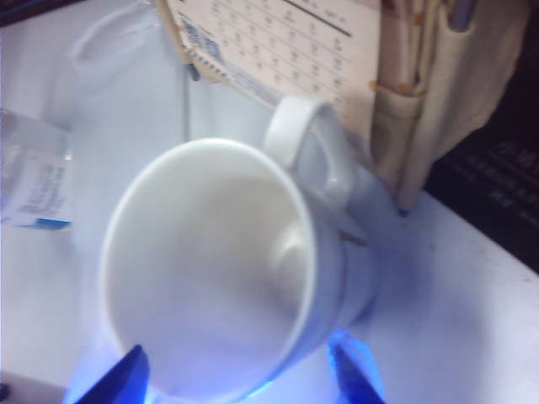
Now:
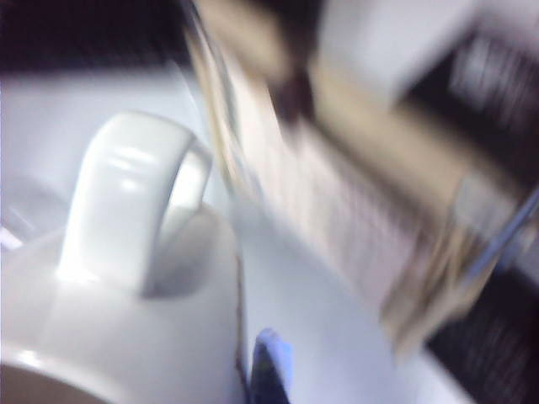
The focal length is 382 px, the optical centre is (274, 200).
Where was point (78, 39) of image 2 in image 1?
out of view
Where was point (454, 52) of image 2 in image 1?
out of view
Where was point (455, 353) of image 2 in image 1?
[473, 195]
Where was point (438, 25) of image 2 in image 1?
out of view
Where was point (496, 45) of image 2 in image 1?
out of view
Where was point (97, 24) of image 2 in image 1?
out of view
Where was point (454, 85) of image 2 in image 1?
out of view
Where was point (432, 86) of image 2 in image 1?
out of view
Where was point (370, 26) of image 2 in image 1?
out of view
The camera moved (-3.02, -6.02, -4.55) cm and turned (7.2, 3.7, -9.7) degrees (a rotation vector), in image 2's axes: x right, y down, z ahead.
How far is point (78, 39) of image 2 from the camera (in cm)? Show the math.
Same point in image 1: out of view, so can't triangulate
Depth ~ 42.8 cm
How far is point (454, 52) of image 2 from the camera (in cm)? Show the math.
Same point in image 1: out of view, so can't triangulate
Depth ~ 31.7 cm
